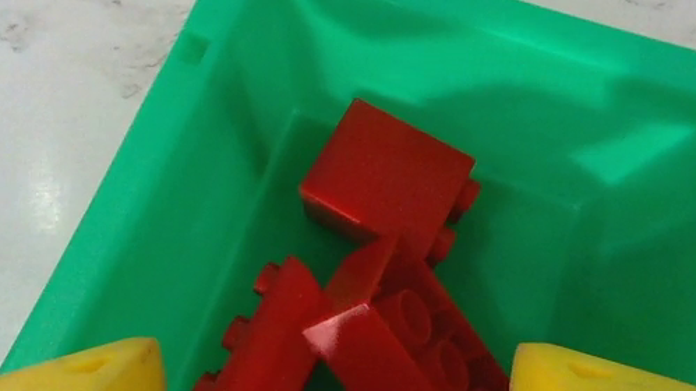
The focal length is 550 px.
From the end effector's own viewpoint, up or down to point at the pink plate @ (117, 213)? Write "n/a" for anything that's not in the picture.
n/a
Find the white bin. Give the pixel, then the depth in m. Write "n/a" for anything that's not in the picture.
n/a
